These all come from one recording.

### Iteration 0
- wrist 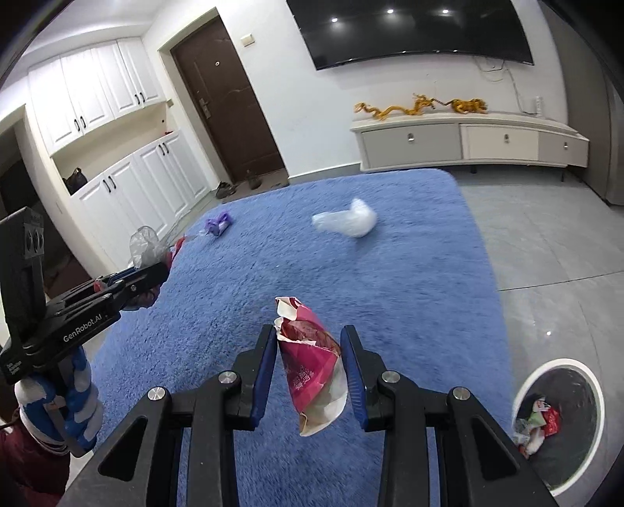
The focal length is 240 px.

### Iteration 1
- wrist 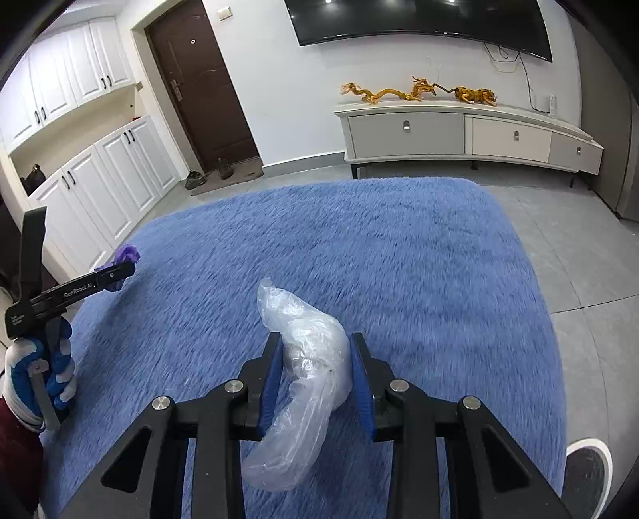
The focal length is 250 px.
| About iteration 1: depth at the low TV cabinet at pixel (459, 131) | 90.3 centimeters |
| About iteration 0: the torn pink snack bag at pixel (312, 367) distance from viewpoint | 10.0 centimeters |
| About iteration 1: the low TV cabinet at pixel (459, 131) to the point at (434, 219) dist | 115.7 centimeters |
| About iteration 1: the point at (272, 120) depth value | 128.4 centimeters |
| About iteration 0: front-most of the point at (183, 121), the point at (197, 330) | the point at (197, 330) |
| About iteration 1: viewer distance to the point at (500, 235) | 16.1 centimeters |
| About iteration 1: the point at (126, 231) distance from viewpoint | 153.5 centimeters |
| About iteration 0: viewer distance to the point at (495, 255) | 73.0 centimeters |
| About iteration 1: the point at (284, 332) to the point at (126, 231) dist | 212.1 centimeters |
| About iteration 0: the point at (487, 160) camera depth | 103.3 centimeters |
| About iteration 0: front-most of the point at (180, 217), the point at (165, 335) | the point at (165, 335) |
